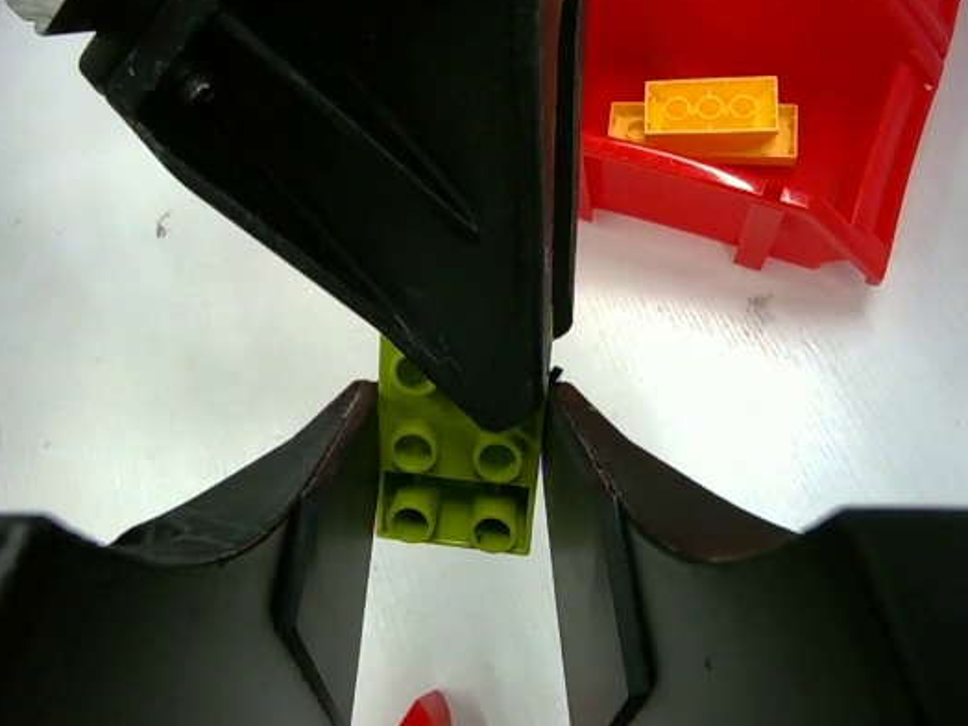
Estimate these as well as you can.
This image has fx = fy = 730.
From where the picture was taken, the lime green lego is about 14 centimeters away.
